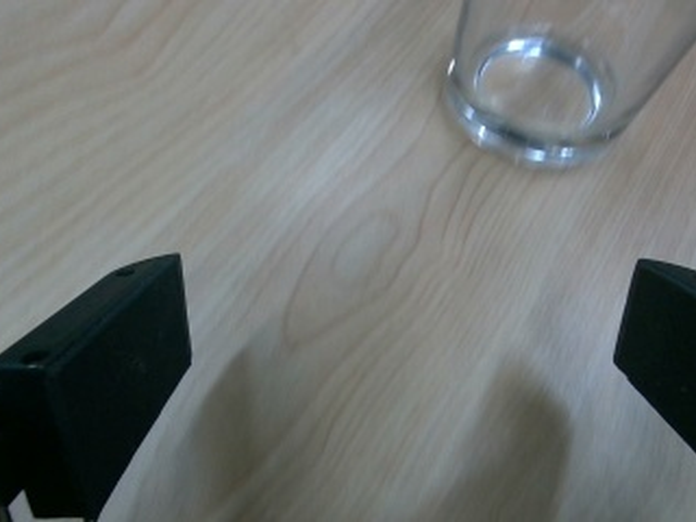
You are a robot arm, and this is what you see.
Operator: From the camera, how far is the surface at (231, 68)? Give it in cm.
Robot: 15.7 cm
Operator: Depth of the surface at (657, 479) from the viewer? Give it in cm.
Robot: 10.5 cm
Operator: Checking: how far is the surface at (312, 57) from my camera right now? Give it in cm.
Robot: 16.0 cm
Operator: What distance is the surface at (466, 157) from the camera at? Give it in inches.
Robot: 5.6 in
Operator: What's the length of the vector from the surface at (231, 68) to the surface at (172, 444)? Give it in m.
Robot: 0.117 m
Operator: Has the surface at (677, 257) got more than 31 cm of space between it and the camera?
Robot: No
